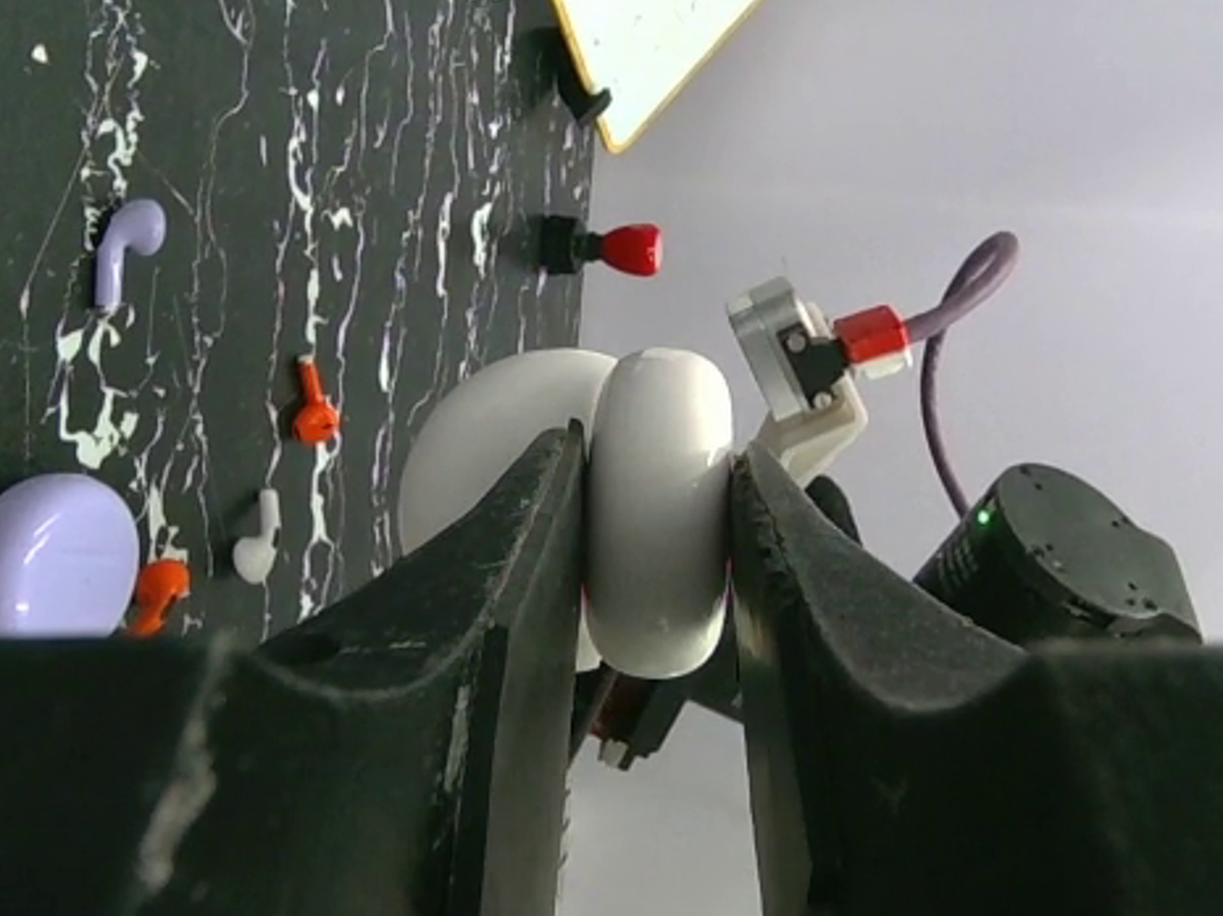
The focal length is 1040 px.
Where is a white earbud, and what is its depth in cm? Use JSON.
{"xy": [256, 554], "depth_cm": 35.0}
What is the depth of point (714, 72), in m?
0.848
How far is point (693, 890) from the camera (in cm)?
83.2
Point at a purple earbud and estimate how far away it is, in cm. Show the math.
Pixel: (140, 219)
Opposite edges: (95, 286), (157, 204)
Size in the image = √((157 − 95)² + (286 − 204)²) = 103 px
Actual size ≈ 2.7 cm
Distance = focal length × actual size ÷ size in the image = 1040 × 2.7 ÷ 103 = 27.3 cm
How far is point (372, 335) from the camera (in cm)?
44.8
